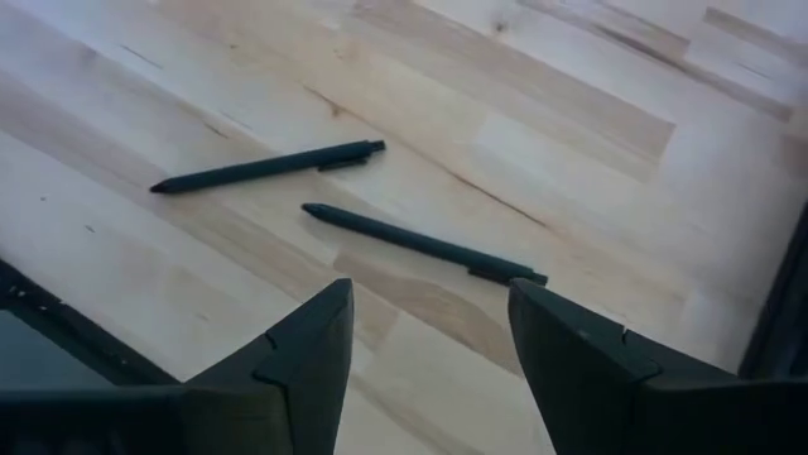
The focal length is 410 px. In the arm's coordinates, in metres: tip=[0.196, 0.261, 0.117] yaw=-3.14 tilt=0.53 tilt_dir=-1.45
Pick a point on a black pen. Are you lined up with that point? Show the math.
Black pen: at (489, 267)
Where the gripper would land: (435, 297)
Gap right in the image ≈ 0.030 m
Gap up in the image ≈ 0.017 m
Image right, in the arm's axes = (cos(yaw), sin(yaw)) = (cos(-3.14), sin(-3.14)) = (-1.000, -0.002)
Image up, in the arm's axes = (-sin(yaw), cos(yaw)) = (0.002, -1.000)
Move = gap right · image right + gap up · image up = 0.030 · (-1.000, -0.002) + 0.017 · (0.002, -1.000) = (-0.030, -0.017) m
Goal = tip + move = (0.196, 0.261) + (-0.030, -0.017) = (0.166, 0.244) m
Length of the move = √((-0.030)² + (-0.017)²) = 0.034 m
Lined up (within 0.02 m)? 0.034 ≥ 0.02, so no
